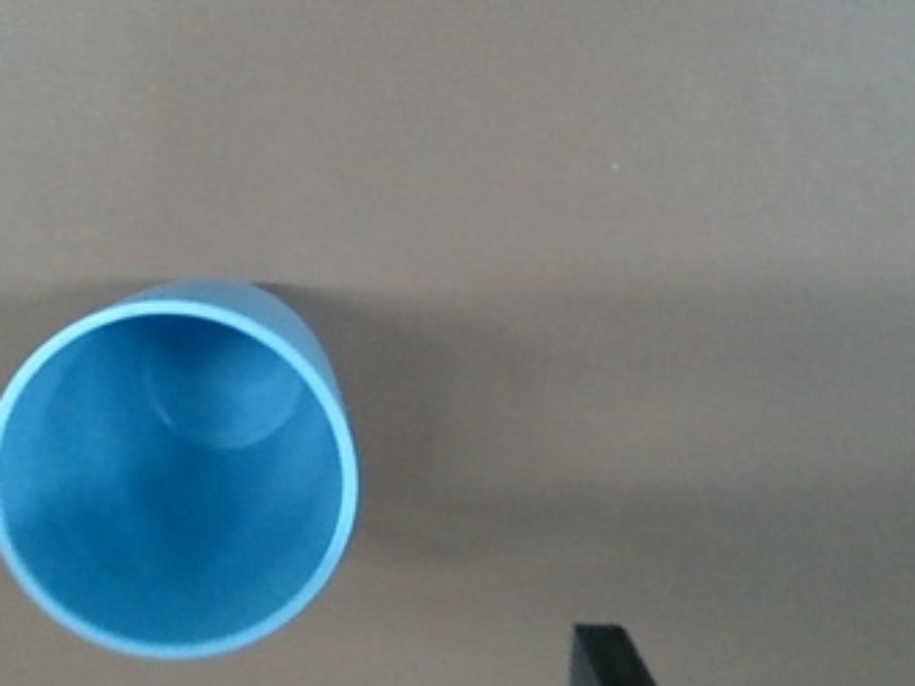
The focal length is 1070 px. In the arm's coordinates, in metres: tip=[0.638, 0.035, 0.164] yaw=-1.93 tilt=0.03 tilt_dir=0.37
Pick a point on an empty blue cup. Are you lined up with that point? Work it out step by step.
Empty blue cup: at (175, 469)
Going straight down, the gripper lands at: (311, 423)
Error right in the image ≈ -0.040 m
Error up in the image ≈ -0.015 m
Image right, in the arm's axes = (cos(yaw), sin(yaw)) = (cos(-1.93), sin(-1.93)) = (-0.352, -0.936)
Image up, in the arm's axes = (-sin(yaw), cos(yaw)) = (0.936, -0.352)
Move = error right * image right + error up * image up = -0.040 * (-0.352, -0.936) + (-0.015) * (0.936, -0.352) = (0.000, 0.043) m
New position = tip + move = (0.638, 0.035) + (0.000, 0.043) = (0.638, 0.078) m
Length of the move = sqrt(0.000^2 + 0.043^2) = 0.043 m
Lined up (within 0.02 m)? 0.043 >= 0.02, so no
